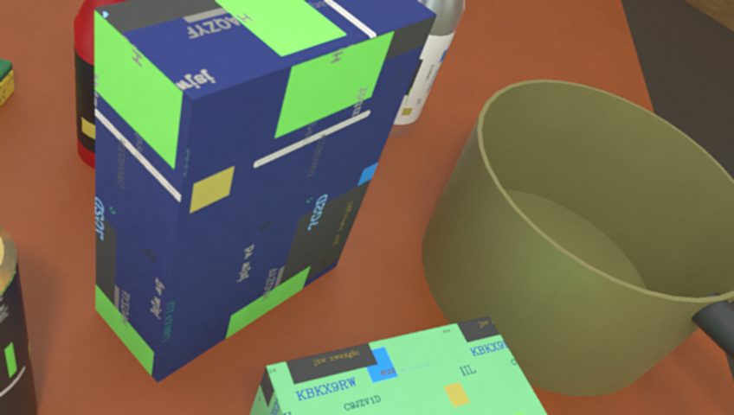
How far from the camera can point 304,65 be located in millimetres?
272

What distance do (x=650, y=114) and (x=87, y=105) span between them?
400 millimetres

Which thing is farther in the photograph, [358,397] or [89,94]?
[89,94]

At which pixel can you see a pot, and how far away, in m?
(599, 213), 0.567 m

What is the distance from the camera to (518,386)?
363 millimetres

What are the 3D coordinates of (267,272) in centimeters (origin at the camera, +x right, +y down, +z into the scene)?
(-5.7, 3.7, 38.4)

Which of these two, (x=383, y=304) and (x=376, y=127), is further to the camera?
(x=383, y=304)

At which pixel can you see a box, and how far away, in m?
(235,155), 0.278 m

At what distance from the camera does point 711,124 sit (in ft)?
7.067

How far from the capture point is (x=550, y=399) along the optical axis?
44.2cm

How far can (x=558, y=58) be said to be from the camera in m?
0.775

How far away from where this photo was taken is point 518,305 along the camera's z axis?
408 mm

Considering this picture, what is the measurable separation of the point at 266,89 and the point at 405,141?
1.092 feet

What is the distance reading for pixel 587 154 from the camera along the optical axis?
1.785ft

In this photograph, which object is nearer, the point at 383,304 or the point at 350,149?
the point at 350,149

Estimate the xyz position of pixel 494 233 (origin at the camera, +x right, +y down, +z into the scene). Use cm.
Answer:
(7.7, 1.5, 40.2)

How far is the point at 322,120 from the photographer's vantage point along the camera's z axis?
1.029ft

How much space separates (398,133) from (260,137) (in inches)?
12.31

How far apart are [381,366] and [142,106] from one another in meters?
0.176
